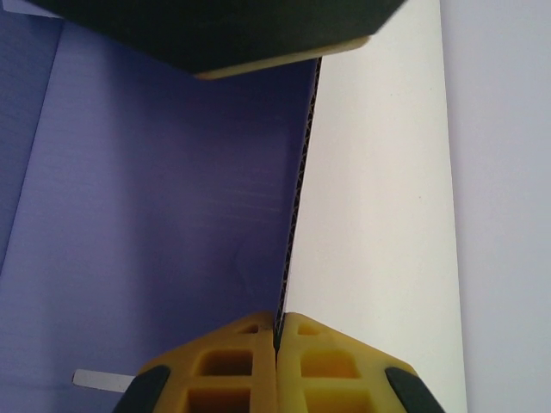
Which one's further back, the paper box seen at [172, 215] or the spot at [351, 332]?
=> The spot at [351, 332] sits farther back.
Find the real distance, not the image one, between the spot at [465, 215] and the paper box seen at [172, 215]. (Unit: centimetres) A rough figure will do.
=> That's roughly 43 cm.
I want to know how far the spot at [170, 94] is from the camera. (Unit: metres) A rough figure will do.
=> Around 0.14 m.
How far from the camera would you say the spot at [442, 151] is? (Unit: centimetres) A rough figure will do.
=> About 42 cm.
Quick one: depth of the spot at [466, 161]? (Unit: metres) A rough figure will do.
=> Roughly 0.44 m.
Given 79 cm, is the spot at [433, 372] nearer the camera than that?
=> yes
